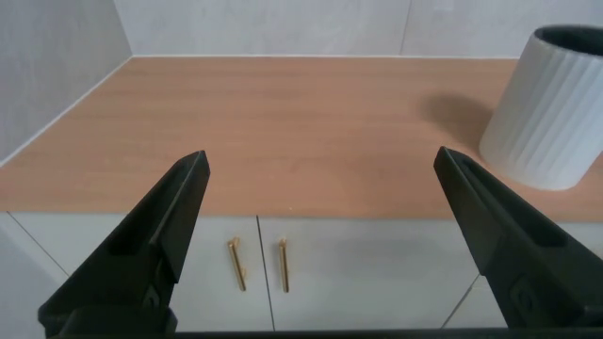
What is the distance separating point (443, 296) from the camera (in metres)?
0.633

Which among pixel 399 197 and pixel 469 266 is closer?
pixel 399 197

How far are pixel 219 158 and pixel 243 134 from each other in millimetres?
81

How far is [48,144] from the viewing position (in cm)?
55.4

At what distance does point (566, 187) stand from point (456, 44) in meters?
0.561

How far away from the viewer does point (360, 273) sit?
57.4cm

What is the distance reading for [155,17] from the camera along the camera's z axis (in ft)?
2.753

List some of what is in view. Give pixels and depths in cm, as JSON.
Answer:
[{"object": "holder", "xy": [552, 104], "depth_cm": 39.7}]

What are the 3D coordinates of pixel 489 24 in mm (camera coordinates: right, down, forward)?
(519, -405, 829)

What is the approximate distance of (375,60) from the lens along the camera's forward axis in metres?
0.879

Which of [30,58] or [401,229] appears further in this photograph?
[30,58]

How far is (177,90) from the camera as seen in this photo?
2.378ft

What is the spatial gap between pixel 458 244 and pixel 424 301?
0.224 m

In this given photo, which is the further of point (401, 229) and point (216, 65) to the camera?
point (216, 65)

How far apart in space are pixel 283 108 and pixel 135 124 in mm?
296

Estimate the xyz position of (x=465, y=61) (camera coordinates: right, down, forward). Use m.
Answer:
(0.480, -0.322, 0.878)

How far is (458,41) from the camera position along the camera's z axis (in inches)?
33.88

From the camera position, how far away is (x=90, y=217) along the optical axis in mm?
475
